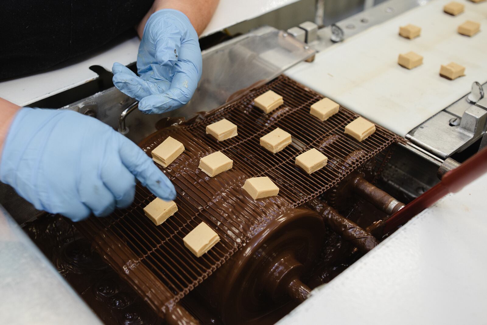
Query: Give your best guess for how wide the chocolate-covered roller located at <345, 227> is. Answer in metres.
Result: approximately 0.027 m
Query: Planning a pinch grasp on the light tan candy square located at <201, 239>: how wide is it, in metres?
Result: approximately 0.035 m
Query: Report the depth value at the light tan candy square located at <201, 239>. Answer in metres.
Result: approximately 0.770 m
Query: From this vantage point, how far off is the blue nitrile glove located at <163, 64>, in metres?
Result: approximately 0.925 m
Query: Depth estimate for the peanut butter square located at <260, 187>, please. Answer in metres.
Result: approximately 0.816 m
